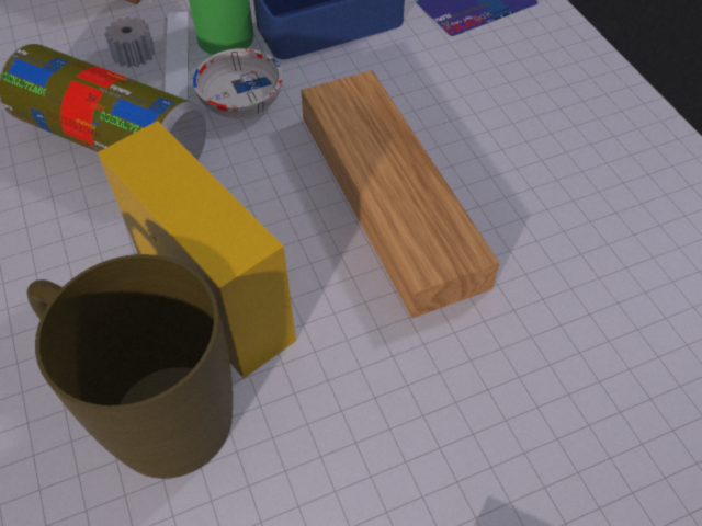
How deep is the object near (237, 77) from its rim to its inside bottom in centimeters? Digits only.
1.4

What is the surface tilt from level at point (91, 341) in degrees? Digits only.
87

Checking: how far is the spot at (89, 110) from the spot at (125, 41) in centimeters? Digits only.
10.2

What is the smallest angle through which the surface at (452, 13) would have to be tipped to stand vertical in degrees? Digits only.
90

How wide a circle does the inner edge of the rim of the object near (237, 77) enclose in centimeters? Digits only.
5.8

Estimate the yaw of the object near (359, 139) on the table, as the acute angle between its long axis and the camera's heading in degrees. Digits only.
22

